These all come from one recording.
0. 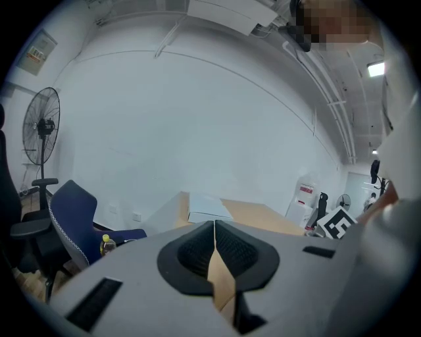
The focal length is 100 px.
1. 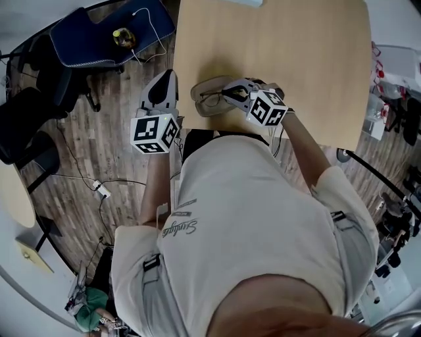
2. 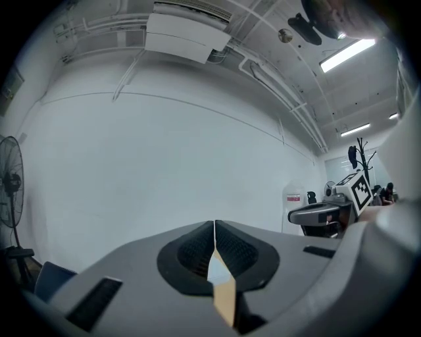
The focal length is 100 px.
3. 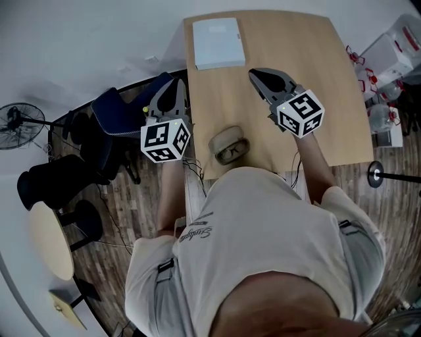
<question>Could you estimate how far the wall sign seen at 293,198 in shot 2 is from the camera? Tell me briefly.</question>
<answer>1230 mm.</answer>
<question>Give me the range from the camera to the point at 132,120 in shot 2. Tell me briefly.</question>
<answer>I'd estimate 705 mm.</answer>
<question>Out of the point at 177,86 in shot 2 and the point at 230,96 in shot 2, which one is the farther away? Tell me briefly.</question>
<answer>It would be the point at 230,96 in shot 2.</answer>
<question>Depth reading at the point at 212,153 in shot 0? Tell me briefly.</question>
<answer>Looks like 912 mm.</answer>
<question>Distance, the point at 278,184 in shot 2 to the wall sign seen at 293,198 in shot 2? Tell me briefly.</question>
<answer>Looks like 332 mm.</answer>
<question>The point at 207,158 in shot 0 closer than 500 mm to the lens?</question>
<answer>nope</answer>
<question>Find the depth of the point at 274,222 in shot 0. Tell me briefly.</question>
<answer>Roughly 673 mm from the viewpoint.</answer>
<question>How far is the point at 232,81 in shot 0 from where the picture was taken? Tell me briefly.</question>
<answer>Estimated at 880 mm.</answer>
